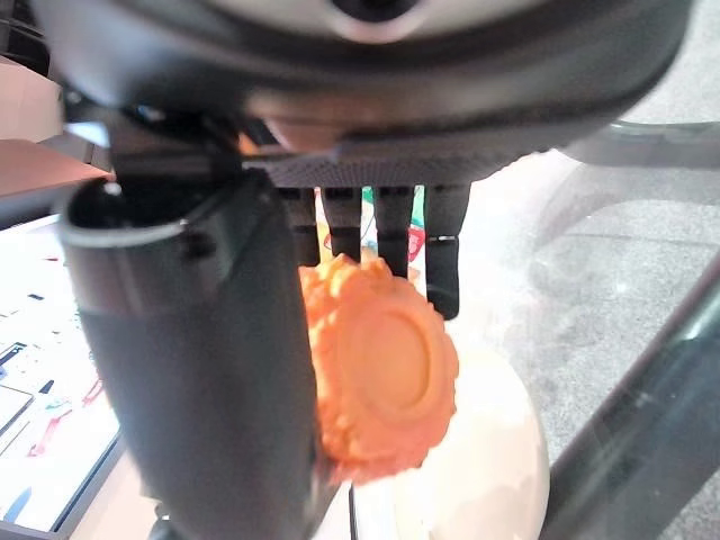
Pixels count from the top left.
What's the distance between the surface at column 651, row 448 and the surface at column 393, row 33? About 228 millimetres.
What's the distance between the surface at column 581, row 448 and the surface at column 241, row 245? About 231 millimetres.
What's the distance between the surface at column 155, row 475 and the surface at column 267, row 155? About 64 millimetres.
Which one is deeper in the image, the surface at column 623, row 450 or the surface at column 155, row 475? The surface at column 623, row 450.
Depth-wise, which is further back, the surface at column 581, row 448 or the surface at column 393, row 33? The surface at column 581, row 448.
